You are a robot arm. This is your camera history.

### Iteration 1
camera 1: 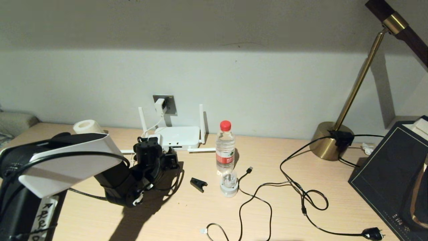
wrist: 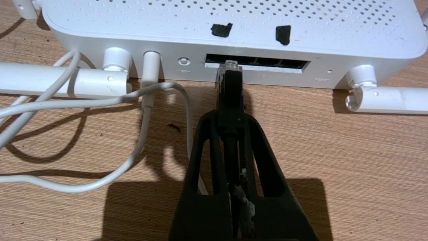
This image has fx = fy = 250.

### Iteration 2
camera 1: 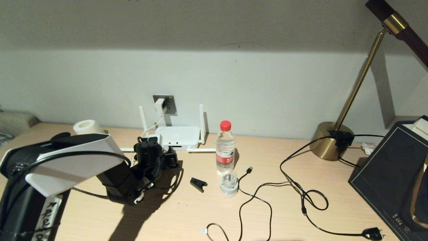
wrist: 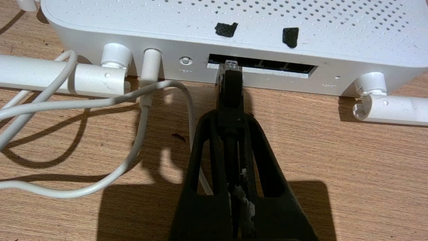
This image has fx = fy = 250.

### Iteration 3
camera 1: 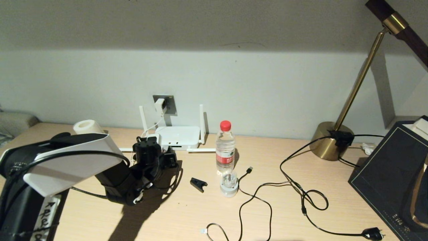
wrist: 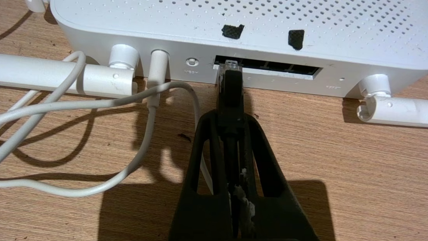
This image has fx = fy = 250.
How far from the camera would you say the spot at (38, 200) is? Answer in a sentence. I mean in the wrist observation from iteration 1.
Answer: The spot at (38, 200) sits about 10.9 cm away.
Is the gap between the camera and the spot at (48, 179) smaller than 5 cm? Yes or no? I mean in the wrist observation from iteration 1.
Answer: No
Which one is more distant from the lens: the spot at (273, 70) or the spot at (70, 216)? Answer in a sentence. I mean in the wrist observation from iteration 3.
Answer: It's the spot at (273, 70).
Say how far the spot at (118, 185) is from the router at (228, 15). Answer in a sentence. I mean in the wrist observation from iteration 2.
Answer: The distance is about 9.1 cm.
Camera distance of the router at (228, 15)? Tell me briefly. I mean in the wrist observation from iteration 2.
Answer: Estimated at 11.5 cm.
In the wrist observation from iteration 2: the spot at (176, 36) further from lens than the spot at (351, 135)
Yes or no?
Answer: No
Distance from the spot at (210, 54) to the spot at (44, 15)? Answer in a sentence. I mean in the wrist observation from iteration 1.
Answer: I get 7.6 cm.
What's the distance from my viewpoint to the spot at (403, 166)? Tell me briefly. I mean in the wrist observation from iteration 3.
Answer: Estimated at 13.7 cm.
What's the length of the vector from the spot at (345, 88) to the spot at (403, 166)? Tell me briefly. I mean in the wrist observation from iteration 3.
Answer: approx 5.2 cm
